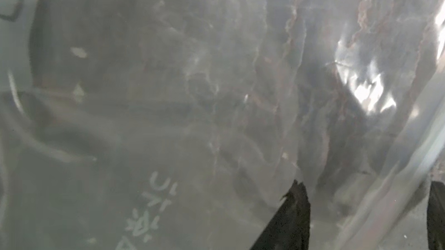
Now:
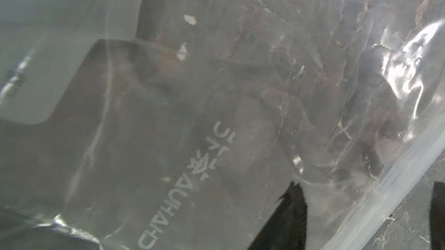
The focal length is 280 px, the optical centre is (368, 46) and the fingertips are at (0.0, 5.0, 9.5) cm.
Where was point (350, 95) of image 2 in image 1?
[292, 120]
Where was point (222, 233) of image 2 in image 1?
out of view
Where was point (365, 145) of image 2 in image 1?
[331, 179]
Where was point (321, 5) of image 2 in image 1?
[239, 15]
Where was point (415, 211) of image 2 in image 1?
[388, 243]
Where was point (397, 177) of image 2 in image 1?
[372, 210]
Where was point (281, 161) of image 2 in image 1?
[237, 209]
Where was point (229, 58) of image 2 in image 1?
[136, 93]
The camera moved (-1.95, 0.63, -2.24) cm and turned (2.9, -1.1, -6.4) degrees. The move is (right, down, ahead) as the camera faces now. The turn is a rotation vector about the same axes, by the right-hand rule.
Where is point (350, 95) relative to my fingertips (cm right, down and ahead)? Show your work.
Match in image 1: (292, 120)
Lens distortion: small
With the camera's turn undone = (292, 120) rotated by (-2.9, 1.1, 6.4) degrees = (288, 126)
Shift in x = 288 - 350 = -62 px
Pixels from centre = 288 - 368 = -80 px
Depth = (focal length * move right - pixels from centre * move ahead) / shift = (280 * (-1.95) - (-80) * (-2.24)) / (-62) = (-546 - 179.2) / (-62) = -725.2 / (-62) = 11.7 cm
Right of the camera: about -0.8 cm
Down from the camera: about 1.9 cm
From the fingertips = (right, down, depth) - fingertips = (-0.8, 1.9, 11.7) - (0.0, 5.0, 9.5) = (-0.8, -3.1, 2.2) cm
Is that point where the fingertips would close? no
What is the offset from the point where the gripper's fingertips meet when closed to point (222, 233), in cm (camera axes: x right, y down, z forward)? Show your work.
Match in image 1: out of view, so can't triangulate
Estimated depth: about 13.3 cm
Right of the camera: about -7.0 cm
Down from the camera: about 8.4 cm
From the fingertips = (right, down, depth) - fingertips = (-7.0, 8.4, 13.3) - (0.0, 5.0, 9.5) = (-7.0, 3.4, 3.8) cm
Is that point where the fingertips would close? no
